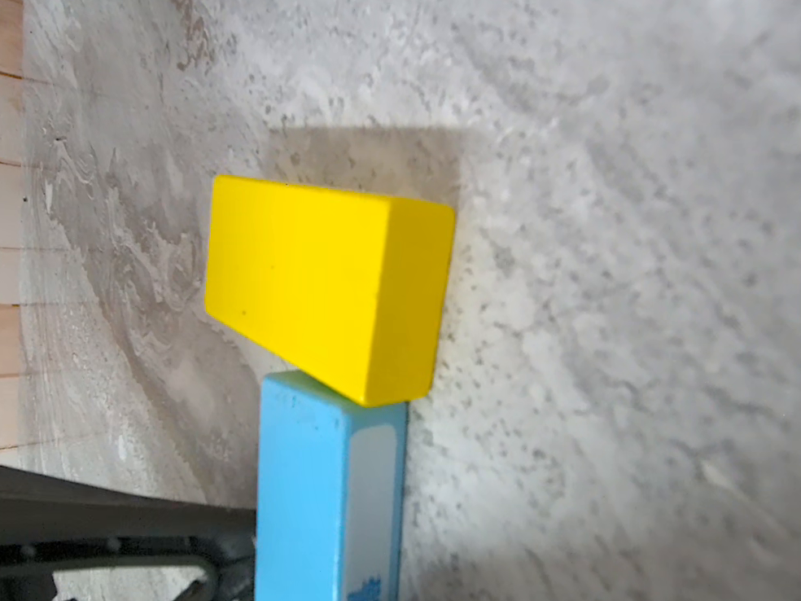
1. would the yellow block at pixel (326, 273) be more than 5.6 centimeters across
No
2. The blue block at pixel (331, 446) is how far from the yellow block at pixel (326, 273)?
2.5 centimeters
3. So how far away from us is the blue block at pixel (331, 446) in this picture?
8.5 centimeters
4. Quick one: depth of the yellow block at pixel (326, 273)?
8.7 centimeters
